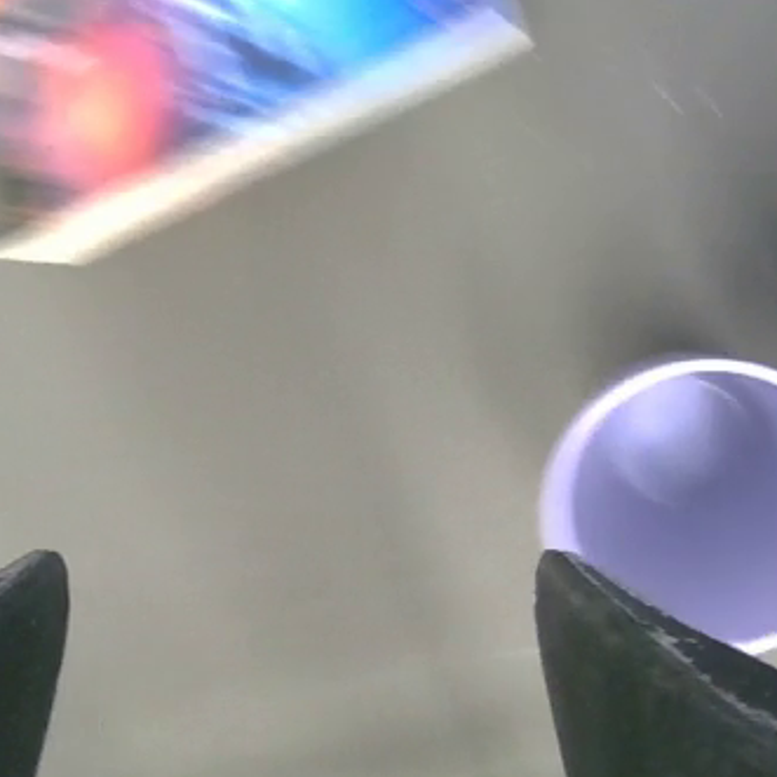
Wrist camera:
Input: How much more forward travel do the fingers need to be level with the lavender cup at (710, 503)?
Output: 4.8 in more.
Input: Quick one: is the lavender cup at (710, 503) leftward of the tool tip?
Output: Nope
